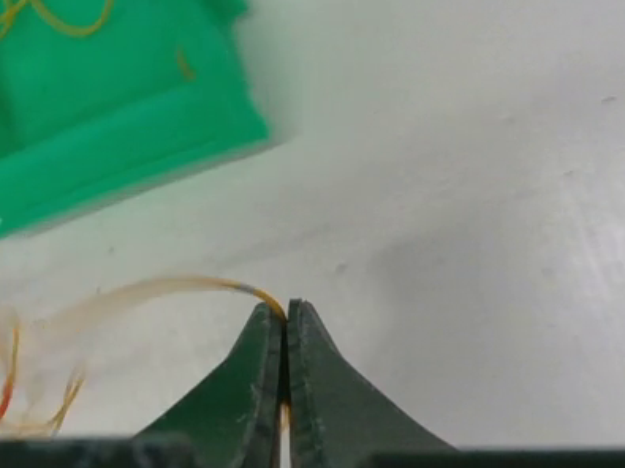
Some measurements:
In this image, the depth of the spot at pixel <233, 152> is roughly 25.5 cm.
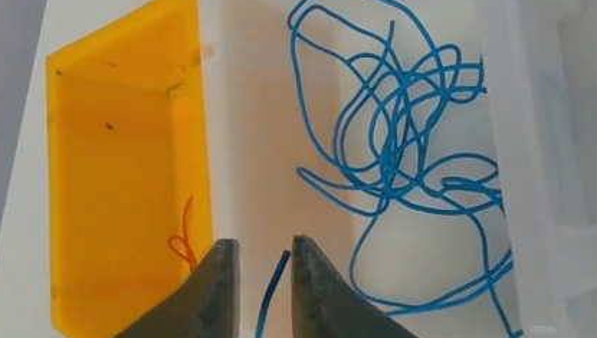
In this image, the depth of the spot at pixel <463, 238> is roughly 24.9 cm.
